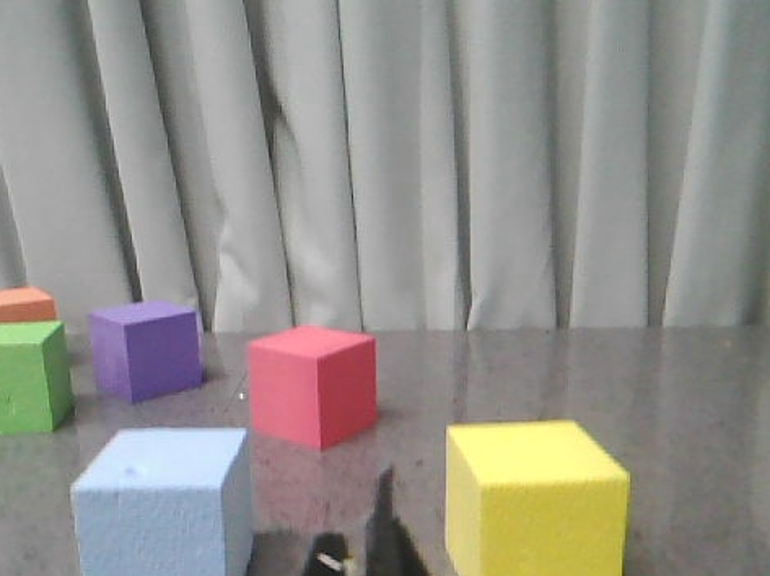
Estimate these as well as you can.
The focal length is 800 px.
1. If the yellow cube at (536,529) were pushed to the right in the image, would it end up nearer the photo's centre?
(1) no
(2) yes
1
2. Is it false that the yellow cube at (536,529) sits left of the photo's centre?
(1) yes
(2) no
1
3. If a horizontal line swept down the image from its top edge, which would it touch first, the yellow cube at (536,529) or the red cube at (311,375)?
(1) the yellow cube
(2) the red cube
2
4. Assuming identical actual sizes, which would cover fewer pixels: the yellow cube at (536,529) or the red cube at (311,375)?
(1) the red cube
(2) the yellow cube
1
